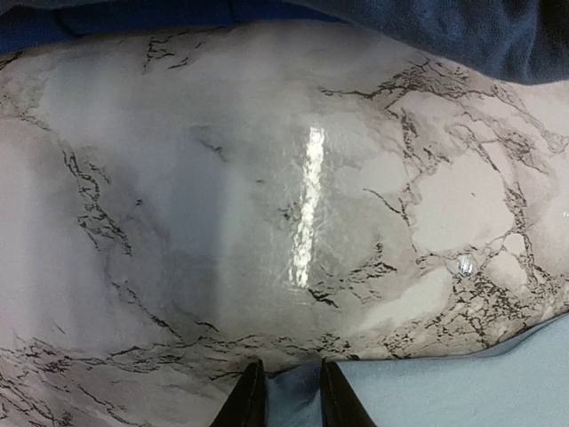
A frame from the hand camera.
Input: how far away is the spot at pixel column 68, row 350 from the camera in this shot
Measure in inches.
Output: 3.3 inches.
Input: What's the distance from my viewpoint to the spot at pixel column 361, row 151? Measure in inches.
Output: 3.8 inches.
Input: Say the depth of the spot at pixel column 82, row 163. Measure in inches.
Output: 3.2 inches.
Input: Of the spot at pixel column 127, row 48 and the spot at pixel column 510, row 307, which is a longer way from the camera?
Output: The spot at pixel column 510, row 307.
Input: Camera distance of the spot at pixel column 345, row 292? Measure in inches.
Output: 3.9 inches.
Input: depth from camera for the spot at pixel column 172, row 205
Measure in inches.
Output: 3.5 inches.
Input: So how far is the spot at pixel column 82, row 163 from the spot at pixel column 361, row 151? Measure in inches.
Output: 3.7 inches.
